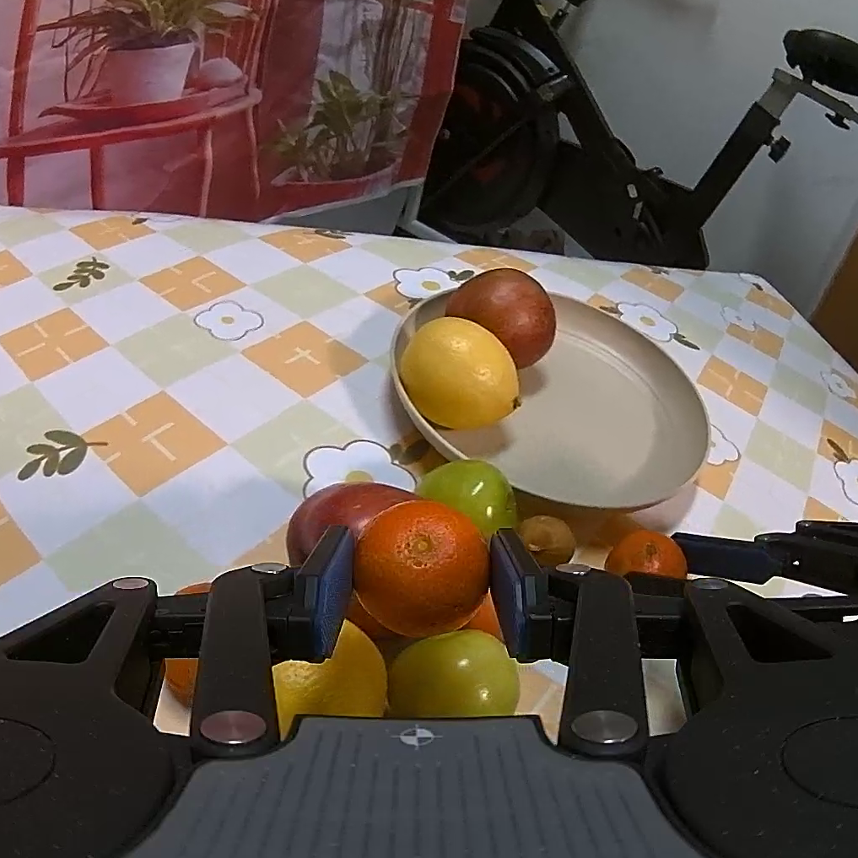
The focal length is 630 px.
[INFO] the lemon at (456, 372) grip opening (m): 0.056
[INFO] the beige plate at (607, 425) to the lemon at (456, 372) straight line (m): 0.115
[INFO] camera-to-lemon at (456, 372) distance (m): 0.314
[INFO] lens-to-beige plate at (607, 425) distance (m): 0.371
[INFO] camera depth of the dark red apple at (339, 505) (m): 0.219
